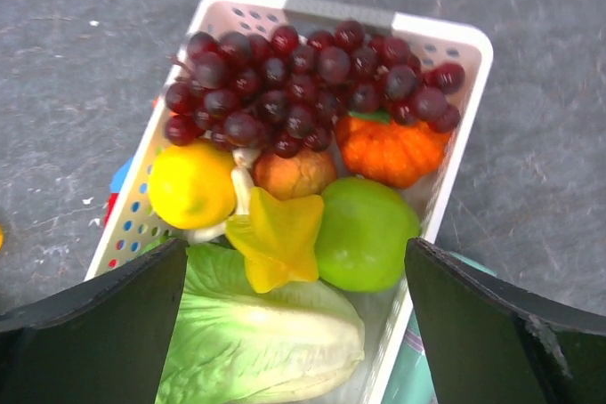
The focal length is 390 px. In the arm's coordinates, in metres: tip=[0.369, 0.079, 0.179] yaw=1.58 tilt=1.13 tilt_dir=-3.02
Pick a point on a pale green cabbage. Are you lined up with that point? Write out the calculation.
Pale green cabbage: pixel (268, 347)
Spot straight below the gripper: (332, 263)
Error right in the picture ≈ -0.036 m
Error up in the picture ≈ -0.050 m
Picture right, in the arm's axes = (cos(yaw), sin(yaw)) = (cos(1.58), sin(1.58)) = (-0.009, 1.000)
Picture up, in the arm's axes = (-sin(yaw), cos(yaw)) = (-1.000, -0.009)
Move = error right × picture right + error up × picture up = -0.036 × (-0.009, 1.000) + (-0.050) × (-1.000, -0.009) = (0.050, -0.036) m
New position = tip + move = (0.369, 0.079) + (0.050, -0.036) = (0.419, 0.043) m
Distance to move = √(0.050² + (-0.036)²) = 0.062 m
Lined up (within 0.02 m)? 0.062 ≥ 0.02, so no
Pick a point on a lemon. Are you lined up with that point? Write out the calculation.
Lemon: pixel (191, 191)
Spot straight below the gripper: (332, 263)
Error right in the picture ≈ -0.085 m
Error up in the picture ≈ 0.044 m
Picture right, in the arm's axes = (cos(yaw), sin(yaw)) = (cos(1.58), sin(1.58)) = (-0.009, 1.000)
Picture up, in the arm's axes = (-sin(yaw), cos(yaw)) = (-1.000, -0.009)
Move = error right × picture right + error up × picture up = -0.085 × (-0.009, 1.000) + 0.044 × (-1.000, -0.009) = (-0.043, -0.085) m
New position = tip + move = (0.369, 0.079) + (-0.043, -0.085) = (0.326, -0.006) m
Distance to move = √((-0.043)² + (-0.085)²) = 0.095 m
Lined up (within 0.02 m)? 0.095 ≥ 0.02, so no
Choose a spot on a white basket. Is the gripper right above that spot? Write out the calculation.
White basket: pixel (238, 9)
Spot straight below the gripper: (332, 263)
Error right in the picture ≈ -0.066 m
Error up in the picture ≈ 0.192 m
Picture right, in the arm's axes = (cos(yaw), sin(yaw)) = (cos(1.58), sin(1.58)) = (-0.009, 1.000)
Picture up, in the arm's axes = (-sin(yaw), cos(yaw)) = (-1.000, -0.009)
Move = error right × picture right + error up × picture up = -0.066 × (-0.009, 1.000) + 0.192 × (-1.000, -0.009) = (-0.191, -0.068) m
New position = tip + move = (0.369, 0.079) + (-0.191, -0.068) = (0.178, 0.011) m
Distance to move = √((-0.191)² + (-0.068)²) = 0.203 m
Lined up (within 0.02 m)? 0.203 ≥ 0.02, so no
